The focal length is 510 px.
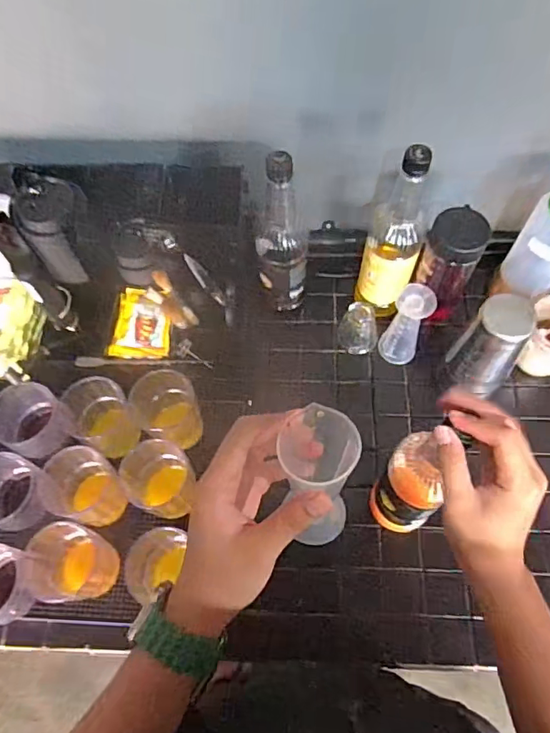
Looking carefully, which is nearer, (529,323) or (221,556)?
(221,556)

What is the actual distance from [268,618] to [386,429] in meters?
0.288

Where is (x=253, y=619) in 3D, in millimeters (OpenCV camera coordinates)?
(-26, 302, 610)

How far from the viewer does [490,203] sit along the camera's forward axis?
77.9 cm

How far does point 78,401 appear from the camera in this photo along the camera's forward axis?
671mm

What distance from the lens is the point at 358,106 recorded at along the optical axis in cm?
70.9

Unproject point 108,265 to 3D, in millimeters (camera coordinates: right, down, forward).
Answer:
(-224, -136, 689)

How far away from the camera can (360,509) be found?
66.9 cm

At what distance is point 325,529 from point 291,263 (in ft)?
1.299

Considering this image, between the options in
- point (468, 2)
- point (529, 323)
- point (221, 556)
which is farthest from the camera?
point (468, 2)

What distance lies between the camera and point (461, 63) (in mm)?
672

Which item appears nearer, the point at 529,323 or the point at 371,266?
the point at 529,323

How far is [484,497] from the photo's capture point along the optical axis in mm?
393

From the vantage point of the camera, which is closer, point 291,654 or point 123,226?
point 291,654

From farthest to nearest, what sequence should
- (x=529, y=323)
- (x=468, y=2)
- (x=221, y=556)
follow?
(x=468, y=2) > (x=529, y=323) > (x=221, y=556)

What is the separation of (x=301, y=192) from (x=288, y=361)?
0.845ft

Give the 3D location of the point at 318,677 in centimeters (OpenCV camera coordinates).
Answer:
(4.9, 35.3, 58.1)

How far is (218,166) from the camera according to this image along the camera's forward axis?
67.7cm

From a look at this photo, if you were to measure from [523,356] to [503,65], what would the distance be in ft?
1.257

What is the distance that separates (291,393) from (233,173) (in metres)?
0.313

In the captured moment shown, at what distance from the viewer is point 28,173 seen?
642 millimetres

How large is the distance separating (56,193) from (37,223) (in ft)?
0.144

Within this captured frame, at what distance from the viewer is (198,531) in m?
0.344
